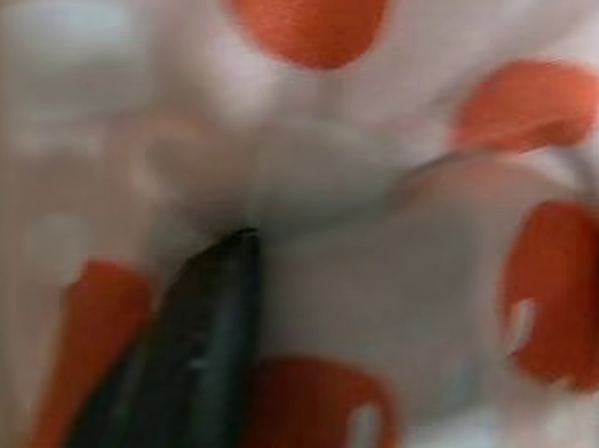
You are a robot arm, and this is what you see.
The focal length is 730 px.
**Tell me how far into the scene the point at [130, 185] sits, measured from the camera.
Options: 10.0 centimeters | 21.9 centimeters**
10.0 centimeters

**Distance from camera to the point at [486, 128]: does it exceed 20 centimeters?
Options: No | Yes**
No

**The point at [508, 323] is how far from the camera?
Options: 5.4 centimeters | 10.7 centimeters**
10.7 centimeters

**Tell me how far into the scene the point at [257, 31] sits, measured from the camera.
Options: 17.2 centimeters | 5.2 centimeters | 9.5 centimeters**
9.5 centimeters

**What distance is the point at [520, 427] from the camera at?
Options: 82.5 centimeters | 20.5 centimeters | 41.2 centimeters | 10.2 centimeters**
10.2 centimeters

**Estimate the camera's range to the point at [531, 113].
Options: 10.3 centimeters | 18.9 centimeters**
10.3 centimeters

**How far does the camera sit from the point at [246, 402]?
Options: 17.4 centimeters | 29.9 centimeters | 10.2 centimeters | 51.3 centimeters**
10.2 centimeters

